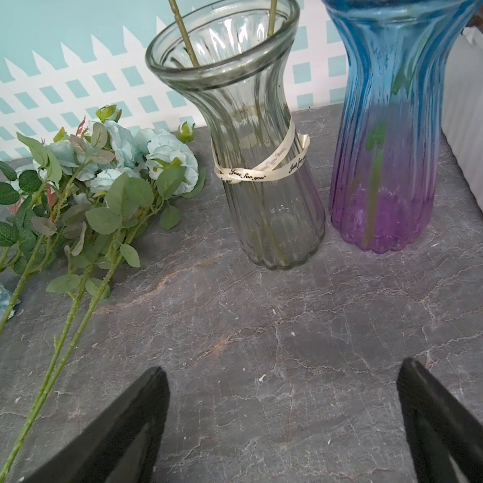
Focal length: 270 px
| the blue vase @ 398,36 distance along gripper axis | 11 centimetres |
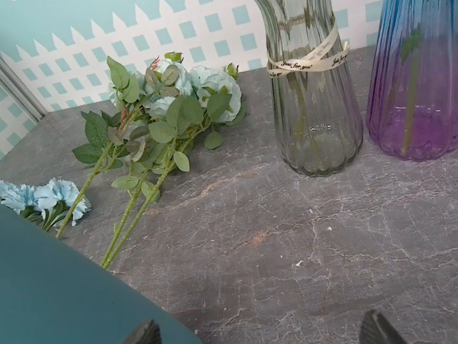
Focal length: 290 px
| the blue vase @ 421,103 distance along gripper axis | 23 centimetres |
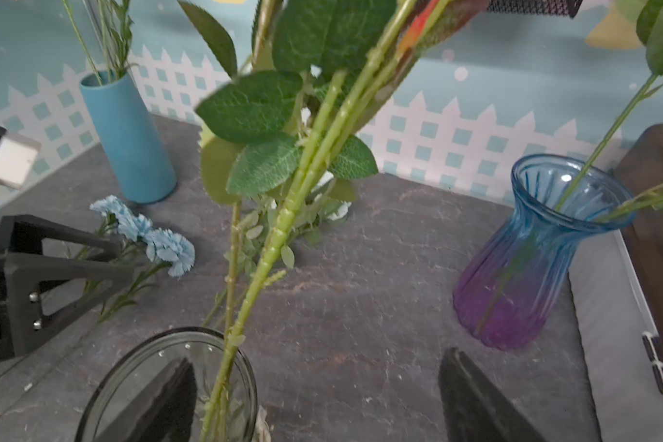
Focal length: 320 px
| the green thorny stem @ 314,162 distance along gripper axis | 6 centimetres |
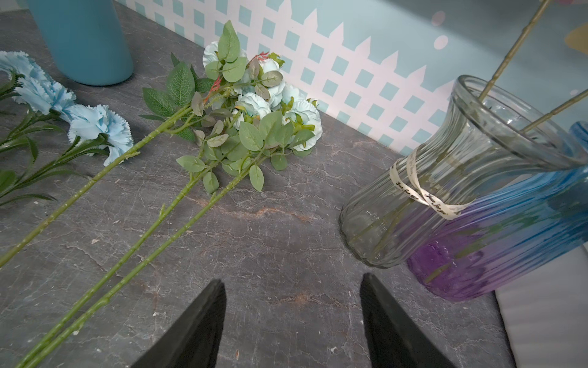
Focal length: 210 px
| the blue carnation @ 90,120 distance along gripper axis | 18 centimetres |
